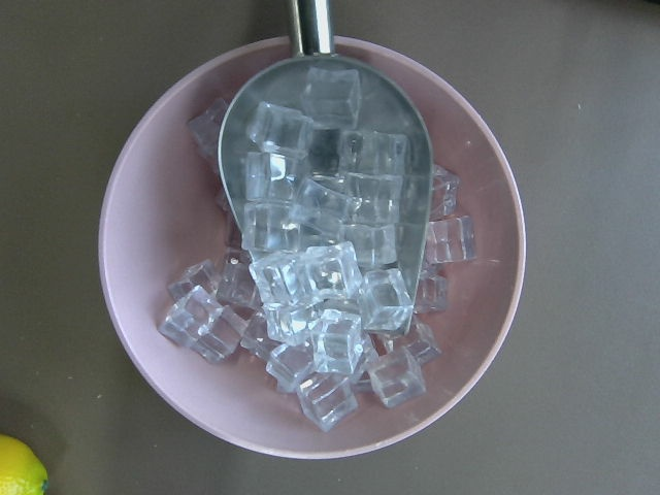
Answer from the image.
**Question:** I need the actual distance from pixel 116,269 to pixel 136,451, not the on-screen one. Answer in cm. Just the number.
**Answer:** 17.6

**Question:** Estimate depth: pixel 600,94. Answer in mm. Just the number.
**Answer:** 313

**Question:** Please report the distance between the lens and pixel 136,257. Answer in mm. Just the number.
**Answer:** 248

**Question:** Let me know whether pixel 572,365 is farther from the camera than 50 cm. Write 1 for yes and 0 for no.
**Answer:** 0

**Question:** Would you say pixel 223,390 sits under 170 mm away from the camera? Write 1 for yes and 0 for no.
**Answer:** 0

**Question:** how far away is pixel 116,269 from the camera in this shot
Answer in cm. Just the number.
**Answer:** 23.3

